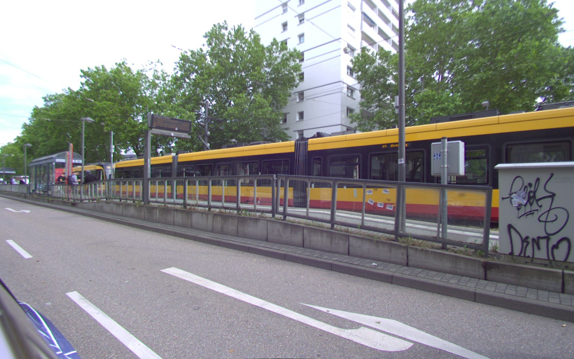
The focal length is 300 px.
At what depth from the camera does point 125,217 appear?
1136cm

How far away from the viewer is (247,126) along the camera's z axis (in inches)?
1376

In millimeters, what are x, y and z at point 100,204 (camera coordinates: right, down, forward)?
(-8183, 1139, 13361)

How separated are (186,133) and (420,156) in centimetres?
953

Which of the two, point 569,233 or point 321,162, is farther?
point 321,162

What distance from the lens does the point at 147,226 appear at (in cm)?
942

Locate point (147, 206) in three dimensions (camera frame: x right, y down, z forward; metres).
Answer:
(-4.72, 0.94, 10.44)

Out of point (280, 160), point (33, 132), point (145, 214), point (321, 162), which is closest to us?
point (145, 214)

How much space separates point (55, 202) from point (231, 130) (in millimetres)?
20921

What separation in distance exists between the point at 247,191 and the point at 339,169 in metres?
4.84

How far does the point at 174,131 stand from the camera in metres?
11.4

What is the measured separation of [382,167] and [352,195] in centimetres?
248

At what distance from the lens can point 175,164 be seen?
20736mm

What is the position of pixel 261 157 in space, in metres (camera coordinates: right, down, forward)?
(-1.06, -1.06, 15.13)

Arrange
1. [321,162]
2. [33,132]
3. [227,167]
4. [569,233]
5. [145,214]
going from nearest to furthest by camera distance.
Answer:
[569,233] → [145,214] → [321,162] → [227,167] → [33,132]

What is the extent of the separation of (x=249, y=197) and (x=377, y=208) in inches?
271

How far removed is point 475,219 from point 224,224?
751 cm

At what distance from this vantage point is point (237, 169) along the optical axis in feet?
53.5

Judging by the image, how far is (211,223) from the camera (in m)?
7.81

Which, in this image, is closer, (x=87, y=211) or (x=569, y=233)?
(x=569, y=233)

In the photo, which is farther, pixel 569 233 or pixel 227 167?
pixel 227 167

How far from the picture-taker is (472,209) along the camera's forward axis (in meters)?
9.03

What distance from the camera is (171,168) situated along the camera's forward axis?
21.0m
